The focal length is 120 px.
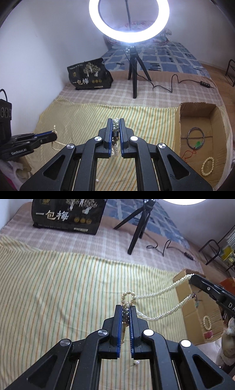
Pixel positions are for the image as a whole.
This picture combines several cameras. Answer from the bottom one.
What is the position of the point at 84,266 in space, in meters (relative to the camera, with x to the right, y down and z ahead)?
(-0.084, -0.069, 0.291)

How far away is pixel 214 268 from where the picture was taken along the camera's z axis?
1.637 metres

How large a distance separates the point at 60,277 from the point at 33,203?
0.252m

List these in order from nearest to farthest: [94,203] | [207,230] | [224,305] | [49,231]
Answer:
[224,305], [94,203], [49,231], [207,230]

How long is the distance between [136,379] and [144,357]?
203 mm

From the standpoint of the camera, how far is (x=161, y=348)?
0.064m

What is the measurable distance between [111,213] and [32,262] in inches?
17.70

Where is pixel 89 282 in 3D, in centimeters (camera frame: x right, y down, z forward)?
(-6.6, -2.8, 27.8)

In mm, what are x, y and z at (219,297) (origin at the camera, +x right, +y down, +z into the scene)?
(124, 9, 109)

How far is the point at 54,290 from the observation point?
0.235 metres

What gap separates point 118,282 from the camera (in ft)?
1.011

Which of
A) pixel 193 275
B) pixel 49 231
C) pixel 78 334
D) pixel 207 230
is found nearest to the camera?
pixel 193 275

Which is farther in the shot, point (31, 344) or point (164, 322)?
point (164, 322)

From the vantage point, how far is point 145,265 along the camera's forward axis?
14.86 inches

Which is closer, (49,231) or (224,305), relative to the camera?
(224,305)

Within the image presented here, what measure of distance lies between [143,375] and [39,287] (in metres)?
0.293

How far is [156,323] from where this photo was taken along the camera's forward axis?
294 mm

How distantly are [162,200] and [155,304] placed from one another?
1.580 meters

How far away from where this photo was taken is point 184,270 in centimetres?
34.9

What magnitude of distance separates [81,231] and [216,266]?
256.1cm

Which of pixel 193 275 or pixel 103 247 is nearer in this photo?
pixel 193 275

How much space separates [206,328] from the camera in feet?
1.113

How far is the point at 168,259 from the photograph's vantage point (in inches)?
18.14
